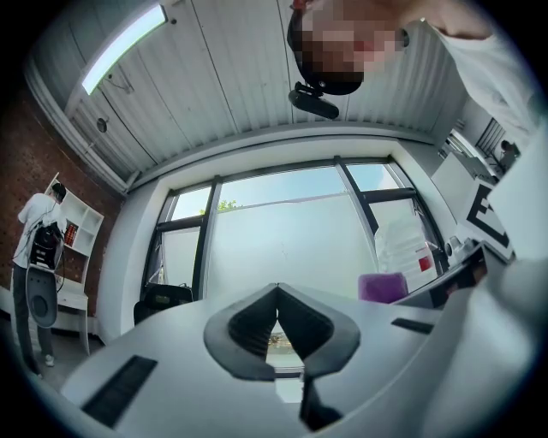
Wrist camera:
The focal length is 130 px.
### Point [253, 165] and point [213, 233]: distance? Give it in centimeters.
98.1 cm

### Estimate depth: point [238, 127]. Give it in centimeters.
139.6 cm

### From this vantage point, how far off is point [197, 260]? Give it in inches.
44.8 in

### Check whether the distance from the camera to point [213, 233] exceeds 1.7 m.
No

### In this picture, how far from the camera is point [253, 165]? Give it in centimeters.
160.9 cm

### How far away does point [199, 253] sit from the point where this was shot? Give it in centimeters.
117.1 cm

